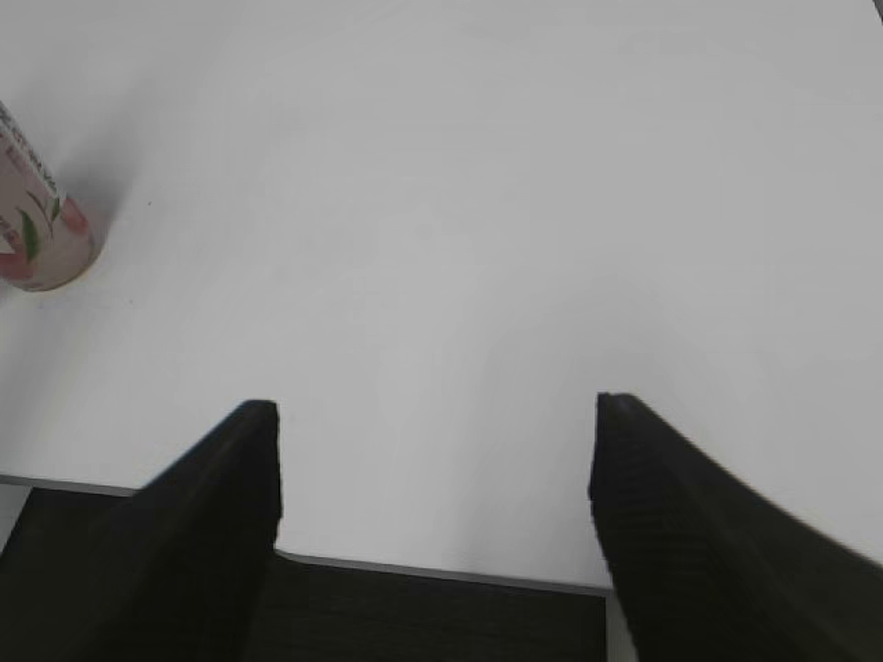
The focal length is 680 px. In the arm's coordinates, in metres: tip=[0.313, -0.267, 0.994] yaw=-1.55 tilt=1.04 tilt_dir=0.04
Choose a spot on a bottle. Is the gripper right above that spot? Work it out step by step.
Bottle: at (47, 242)
Where the gripper would land: (445, 653)
Offset right in the image ≈ -0.232 m
Offset up in the image ≈ 0.219 m
Image right, in the arm's axes = (cos(yaw), sin(yaw)) = (cos(-1.55), sin(-1.55)) = (0.021, -1.000)
Image up, in the arm's axes = (-sin(yaw), cos(yaw)) = (1.000, 0.021)
Move = offset right × image right + offset up × image up = -0.232 × (0.021, -1.000) + 0.219 × (1.000, 0.021) = (0.214, 0.237) m
New position = tip + move = (0.313, -0.267) + (0.214, 0.237) = (0.527, -0.030) m
Distance to move = √(0.214² + 0.237²) = 0.319 m
Lined up (within 0.02 m)? 0.319 ≥ 0.02, so no
